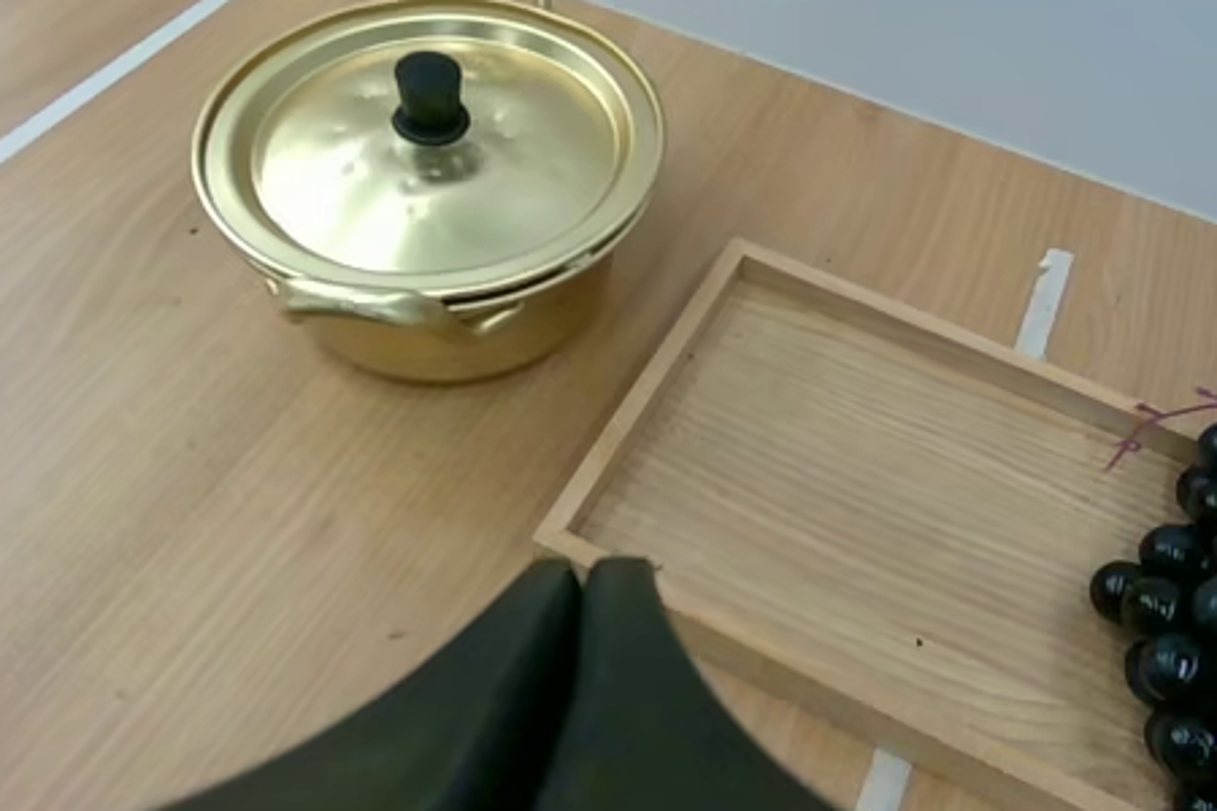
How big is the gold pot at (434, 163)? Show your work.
True size ≈ 16.7 cm
Edge pixels: (327, 16), (571, 333)
Size in pixels = √((571 - 327)² + (333 - 16)²) = 400 px
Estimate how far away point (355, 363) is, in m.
0.411
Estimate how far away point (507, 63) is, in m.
0.430
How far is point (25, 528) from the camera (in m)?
0.355
